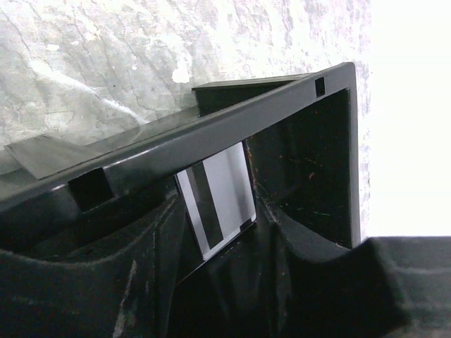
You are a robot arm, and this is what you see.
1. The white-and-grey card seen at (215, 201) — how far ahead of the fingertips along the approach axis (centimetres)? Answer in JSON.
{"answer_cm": 1.5}
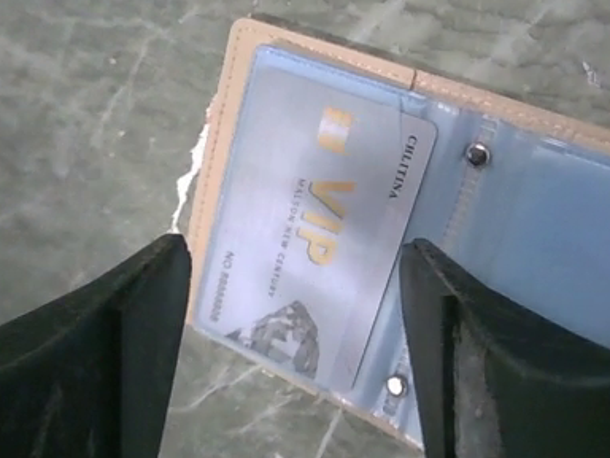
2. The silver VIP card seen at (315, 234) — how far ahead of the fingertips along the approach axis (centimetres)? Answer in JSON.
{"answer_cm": 1.8}
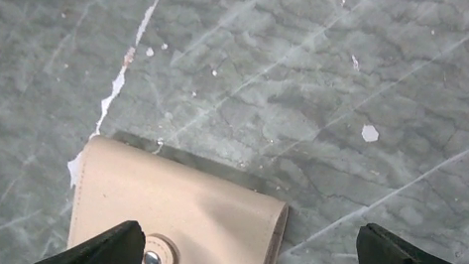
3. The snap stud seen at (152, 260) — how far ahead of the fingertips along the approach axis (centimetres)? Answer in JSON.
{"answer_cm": 0.8}
